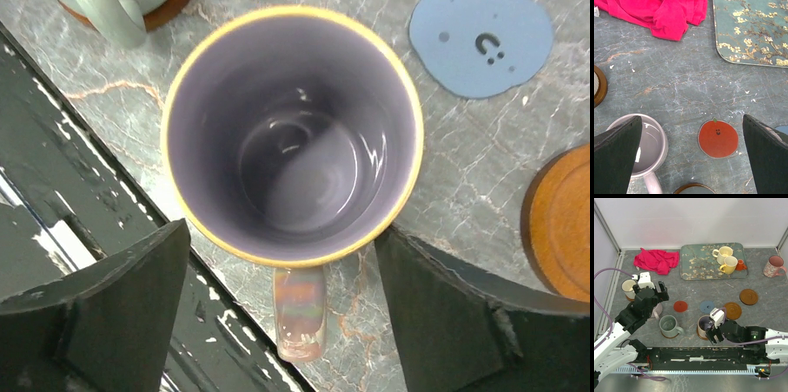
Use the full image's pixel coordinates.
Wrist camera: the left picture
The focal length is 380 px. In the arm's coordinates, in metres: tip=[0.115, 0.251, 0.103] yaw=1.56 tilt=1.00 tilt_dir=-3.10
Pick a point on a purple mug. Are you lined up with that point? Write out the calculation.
Purple mug: at (291, 132)
Spot straight below the gripper: (292, 227)
Gap right in the picture ≈ 0.002 m
Gap up in the picture ≈ 0.048 m
Picture right, in the arm's axes = (cos(yaw), sin(yaw)) = (cos(1.56), sin(1.56)) = (0.011, 1.000)
Picture up, in the arm's axes = (-sin(yaw), cos(yaw)) = (-1.000, 0.011)
Move = gap right × picture right + gap up × picture up = 0.002 × (0.011, 1.000) + 0.048 × (-1.000, 0.011) = (-0.048, 0.003) m
Goal = tip + move = (0.115, 0.251) + (-0.048, 0.003) = (0.067, 0.254) m
Length of the move = √((-0.048)² + 0.003²) = 0.048 m
Lined up (within 0.02 m)? 0.048 ≥ 0.02, so no
